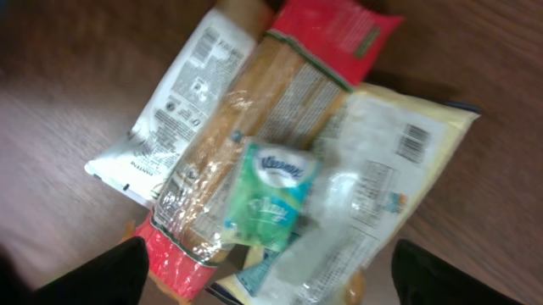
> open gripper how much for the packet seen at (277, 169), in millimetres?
50
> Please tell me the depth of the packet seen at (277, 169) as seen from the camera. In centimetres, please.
18.4
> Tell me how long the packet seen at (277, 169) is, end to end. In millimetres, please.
72
